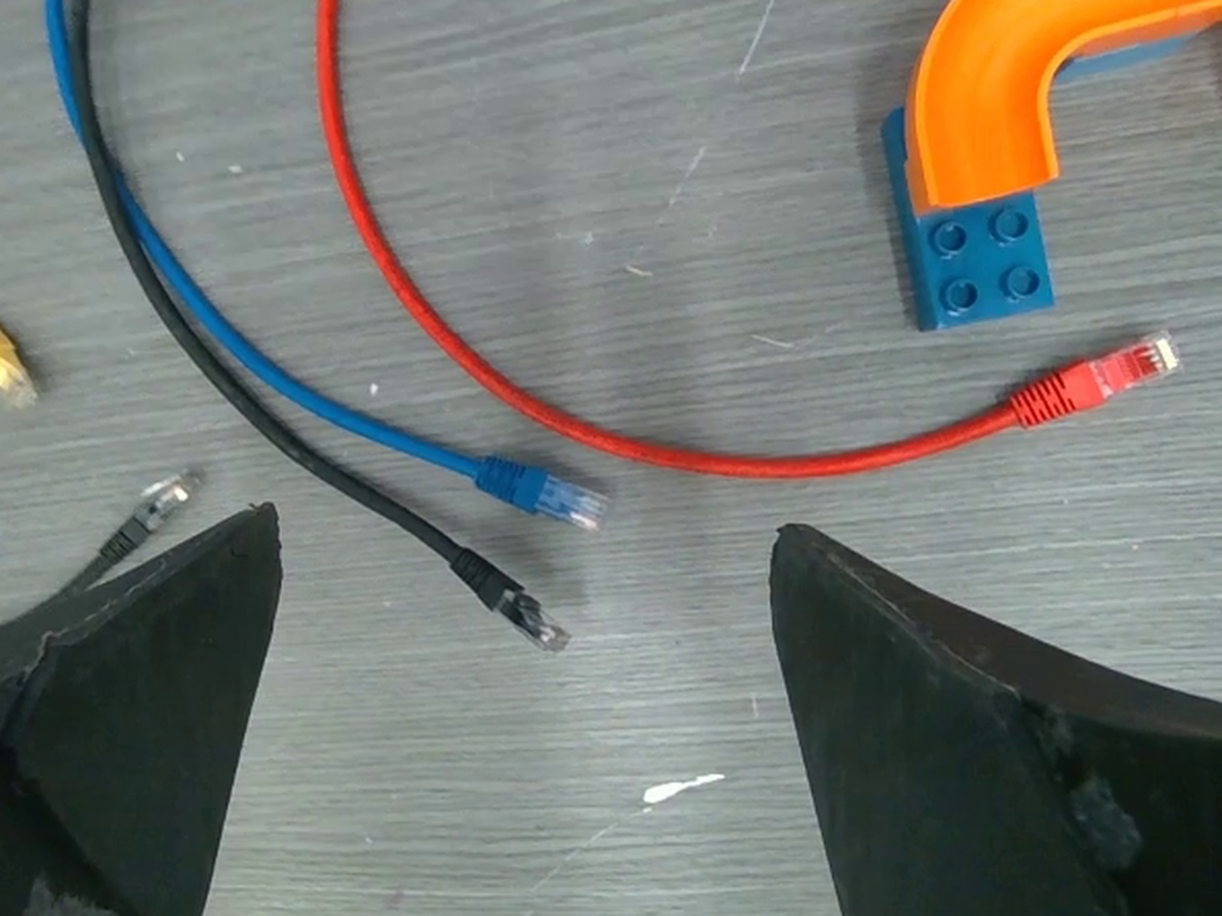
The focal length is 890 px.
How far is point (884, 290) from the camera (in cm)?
26.9
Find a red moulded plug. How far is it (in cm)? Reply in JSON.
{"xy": [1081, 387], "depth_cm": 25.4}
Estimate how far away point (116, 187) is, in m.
0.310
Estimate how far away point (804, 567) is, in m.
0.128
